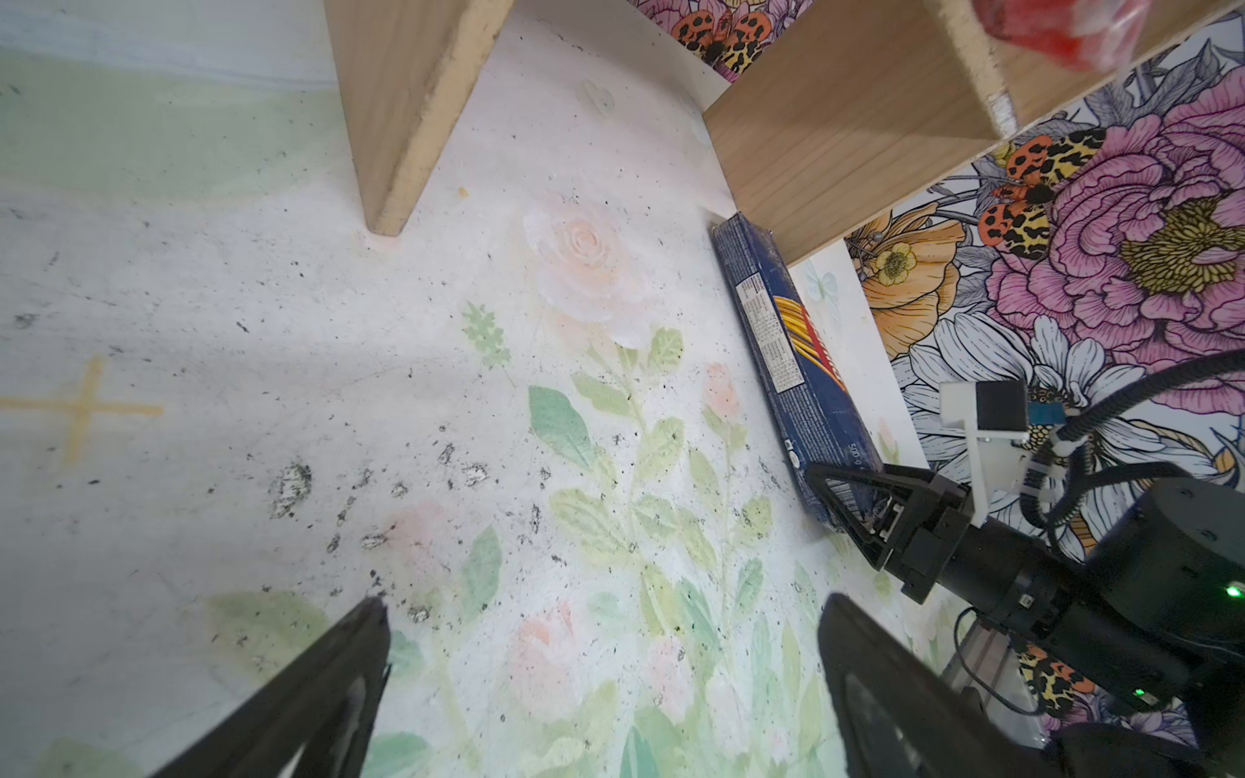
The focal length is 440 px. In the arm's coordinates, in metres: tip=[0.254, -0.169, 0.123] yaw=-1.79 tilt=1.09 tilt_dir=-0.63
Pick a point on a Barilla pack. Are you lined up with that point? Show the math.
Barilla pack: pixel (823, 433)
Where the gripper would land if lowered vertically: (430, 624)
Offset right in the picture ≈ 0.276 m
Offset up in the picture ≈ 0.124 m
Picture right, in the arm's axes = (cos(yaw), sin(yaw)) = (cos(-1.79), sin(-1.79)) = (-0.217, -0.976)
Picture up, in the arm's axes = (-sin(yaw), cos(yaw)) = (0.976, -0.217)
Move = offset right · picture right + offset up · picture up = 0.276 · (-0.217, -0.976) + 0.124 · (0.976, -0.217) = (0.061, -0.296) m
New position = tip + move = (0.254, -0.169) + (0.061, -0.296) = (0.315, -0.465) m
Length of the move = √(0.061² + (-0.296)²) = 0.302 m
Lined up (within 0.02 m)? 0.302 ≥ 0.02, so no
